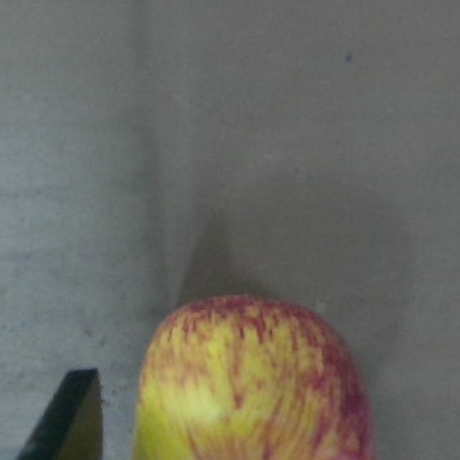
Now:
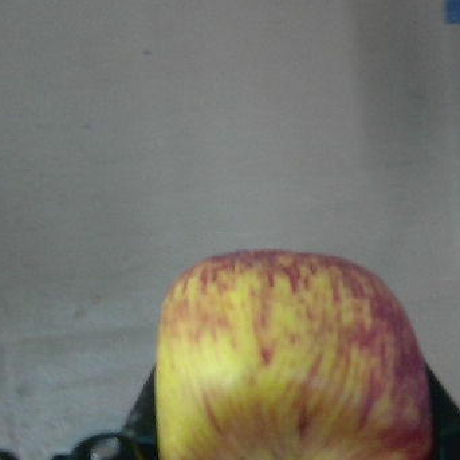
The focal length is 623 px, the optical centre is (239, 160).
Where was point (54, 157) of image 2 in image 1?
[295, 109]
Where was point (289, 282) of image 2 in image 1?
moved
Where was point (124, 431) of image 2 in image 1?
on the gripper
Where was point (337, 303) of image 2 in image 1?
moved
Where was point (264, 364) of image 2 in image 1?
moved
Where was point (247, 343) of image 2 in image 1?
moved
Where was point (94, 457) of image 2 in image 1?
on the gripper
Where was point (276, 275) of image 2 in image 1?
moved
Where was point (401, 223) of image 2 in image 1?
out of view
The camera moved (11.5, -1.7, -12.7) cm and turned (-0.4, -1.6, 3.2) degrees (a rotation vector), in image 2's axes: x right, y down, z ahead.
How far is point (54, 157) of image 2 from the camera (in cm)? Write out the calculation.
Same point in image 1: (295, 109)
Lens distortion: small
Corrected for the turn = (295, 109) rotated by (0.4, 1.6, -3.2) degrees = (310, 101)
Parallax in x = 310 - 54 = 256 px
Pixels from centre = 310 - 239 = 71 px
Depth = (focal length * move right - pixels from centre * move ahead) / parallax = (623 * 11.5 - 71 * (-12.7)) / 256 = (7164.5 - (-901.7)) / 256 = 8066.2 / 256 = 31.5 cm
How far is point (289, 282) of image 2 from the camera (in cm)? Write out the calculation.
Same point in image 1: it moved, so can't triangulate
Estimated depth ~ 12.4 cm
